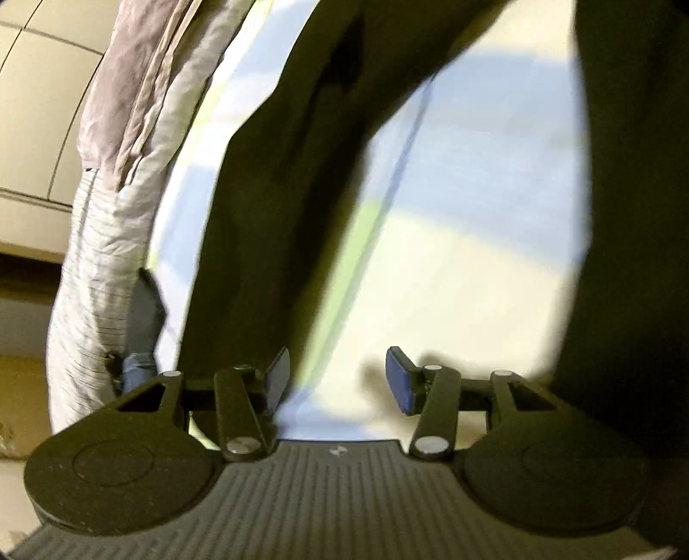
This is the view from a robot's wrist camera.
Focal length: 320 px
Q1. How much is the distance from the crumpled pinkish-grey cloth at (128, 107) to the spot at pixel (213, 511)? No need to be exact. Don't use digits.
A1. Five hundred seventy-three millimetres

Q2. How much is the distance from the spot at pixel (541, 55) to the spot at pixel (135, 461)? No need to be exact. Don't use digits.
A2. Two hundred twenty-one millimetres

Q3. How much is the distance from the spot at pixel (157, 268) to the spot at pixel (285, 268)? No need to be exact. Don't use digits.
A3. Three hundred twenty-one millimetres

Q4. How much is the distance from the spot at pixel (515, 61) to the spot at pixel (171, 329)? No need to be exact. Don't use digits.
A4. Four hundred thirty-one millimetres

Q5. For this image, is the spot at pixel (171, 329) less than 300 millimetres away from the camera?
A5. No

